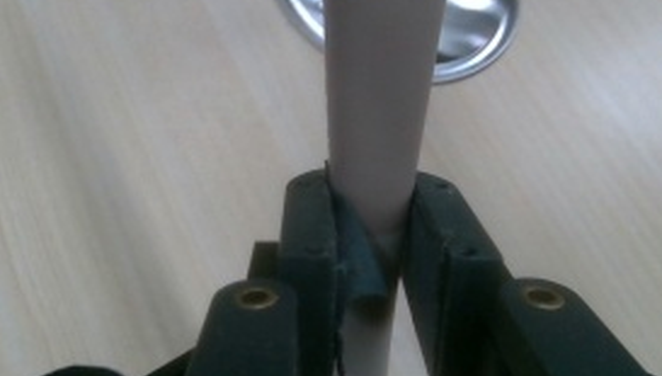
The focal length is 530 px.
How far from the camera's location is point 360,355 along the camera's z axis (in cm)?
10.4

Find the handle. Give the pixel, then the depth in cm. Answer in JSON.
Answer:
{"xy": [386, 44], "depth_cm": 6.9}

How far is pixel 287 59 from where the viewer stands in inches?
10.71

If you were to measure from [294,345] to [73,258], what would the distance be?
18.0cm

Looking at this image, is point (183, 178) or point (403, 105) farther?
point (183, 178)

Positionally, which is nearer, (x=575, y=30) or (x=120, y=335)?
(x=120, y=335)

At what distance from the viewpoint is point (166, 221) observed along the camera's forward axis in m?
0.227

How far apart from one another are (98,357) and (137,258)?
0.041 metres

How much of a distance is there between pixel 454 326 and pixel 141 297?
0.167m

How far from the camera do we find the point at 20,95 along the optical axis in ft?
0.757

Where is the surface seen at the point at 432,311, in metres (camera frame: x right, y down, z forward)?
(0.016, 0.019, 0.082)

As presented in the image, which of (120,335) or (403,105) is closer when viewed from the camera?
(403,105)

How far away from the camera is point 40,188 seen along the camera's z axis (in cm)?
21.8

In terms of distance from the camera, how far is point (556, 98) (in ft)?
1.009

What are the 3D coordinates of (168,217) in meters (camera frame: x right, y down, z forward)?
(-0.071, 0.013, 0.228)

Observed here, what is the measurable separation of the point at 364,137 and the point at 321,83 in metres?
0.195

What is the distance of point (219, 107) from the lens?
0.829ft

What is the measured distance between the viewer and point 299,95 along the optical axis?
0.266 metres
